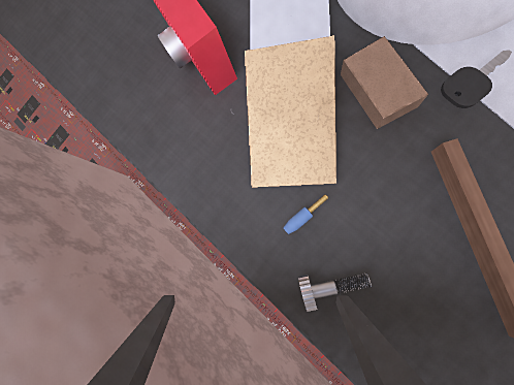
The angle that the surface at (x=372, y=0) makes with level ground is 87°.
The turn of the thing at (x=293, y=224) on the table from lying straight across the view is 40°.
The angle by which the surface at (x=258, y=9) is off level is 0°.
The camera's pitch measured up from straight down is 16°.
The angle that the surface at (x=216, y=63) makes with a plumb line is 0°.
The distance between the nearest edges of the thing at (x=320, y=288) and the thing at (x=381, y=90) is 10.7 centimetres.
